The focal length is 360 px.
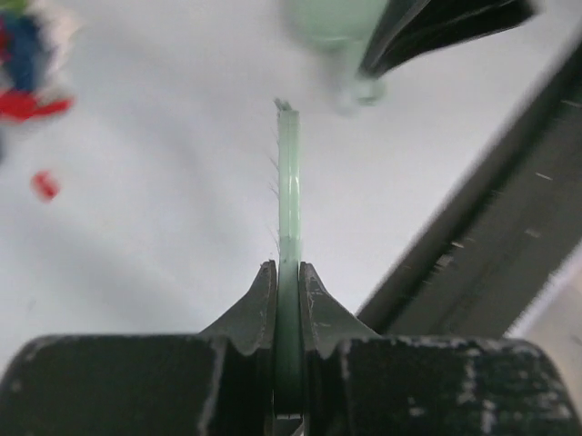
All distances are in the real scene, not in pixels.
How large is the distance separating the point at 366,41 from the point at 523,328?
0.40 metres

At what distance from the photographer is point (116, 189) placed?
1.424 ft

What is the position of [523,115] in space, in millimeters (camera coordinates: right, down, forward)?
(274, -126, 420)

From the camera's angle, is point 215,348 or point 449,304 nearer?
point 215,348

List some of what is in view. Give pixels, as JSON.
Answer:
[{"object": "thin brush", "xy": [287, 173]}]

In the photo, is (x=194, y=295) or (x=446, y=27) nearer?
(x=446, y=27)

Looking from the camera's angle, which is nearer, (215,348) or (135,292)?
(215,348)

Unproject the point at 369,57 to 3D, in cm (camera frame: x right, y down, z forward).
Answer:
(4.0, -8.6, 18.7)

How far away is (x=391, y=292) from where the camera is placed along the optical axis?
43.4 centimetres

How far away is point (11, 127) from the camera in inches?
17.04

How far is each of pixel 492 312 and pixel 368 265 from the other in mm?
160

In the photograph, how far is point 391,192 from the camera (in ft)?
1.40

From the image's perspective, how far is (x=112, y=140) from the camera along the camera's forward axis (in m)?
0.43

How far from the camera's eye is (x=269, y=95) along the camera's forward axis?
42.6 centimetres

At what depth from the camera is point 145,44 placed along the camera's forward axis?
1.396 ft

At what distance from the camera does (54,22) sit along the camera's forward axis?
0.41 metres

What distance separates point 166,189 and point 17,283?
225mm

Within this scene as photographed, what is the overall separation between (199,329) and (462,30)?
0.41m
